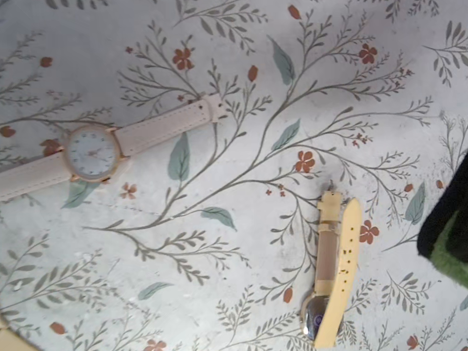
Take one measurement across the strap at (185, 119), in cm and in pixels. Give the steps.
Actual span ≈ 6.8 cm
Edges: (119, 144), (224, 106)
Apparent span = sqrt((224 - 119)^2 + (144 - 106)^2) = 112 px
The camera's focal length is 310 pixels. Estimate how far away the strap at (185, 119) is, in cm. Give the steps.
Depth = focal length * actual span / apparent span = 310 * 6.8 / 112 = 18.8 cm
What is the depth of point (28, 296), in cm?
18.4
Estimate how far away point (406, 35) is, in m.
0.224
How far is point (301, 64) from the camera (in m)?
0.208
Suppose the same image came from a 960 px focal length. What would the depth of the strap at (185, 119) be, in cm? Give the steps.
Depth = focal length * actual span / apparent span = 960 * 6.8 / 112 = 58.3 cm
